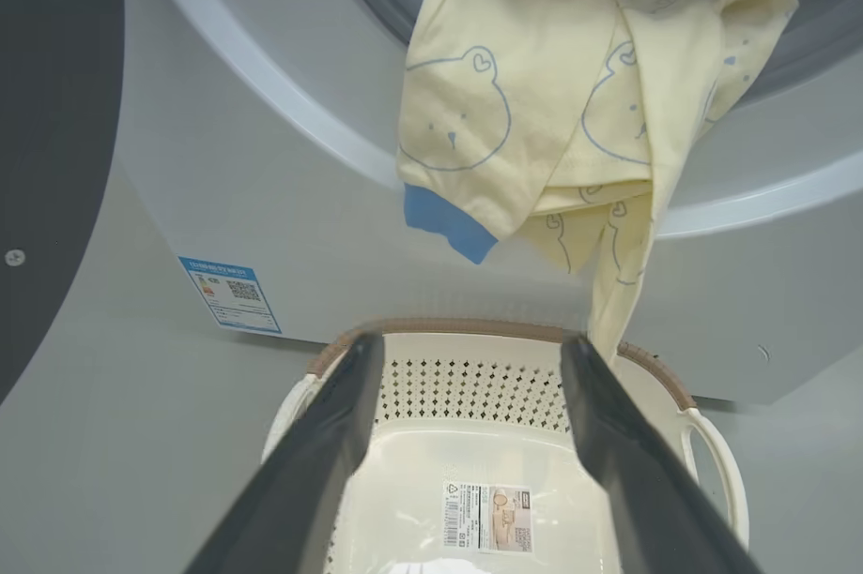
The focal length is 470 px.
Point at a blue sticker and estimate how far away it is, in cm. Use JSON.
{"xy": [228, 288], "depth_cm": 42.4}
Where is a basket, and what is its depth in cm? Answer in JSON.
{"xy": [474, 546], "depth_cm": 38.9}
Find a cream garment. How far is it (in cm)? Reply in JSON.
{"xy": [582, 60], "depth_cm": 23.2}
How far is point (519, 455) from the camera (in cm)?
44.0
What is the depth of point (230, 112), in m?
0.27
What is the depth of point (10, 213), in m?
0.18
